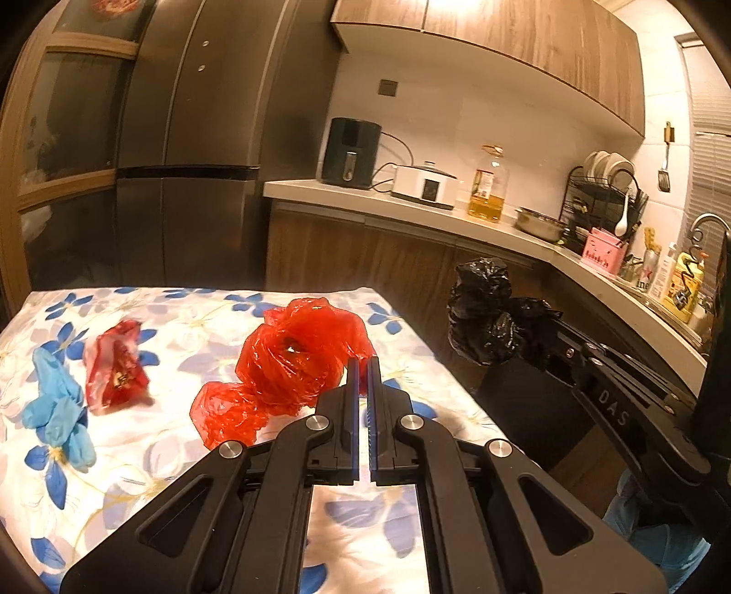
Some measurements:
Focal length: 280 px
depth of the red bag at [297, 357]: 15 cm.
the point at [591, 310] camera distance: 57 cm.
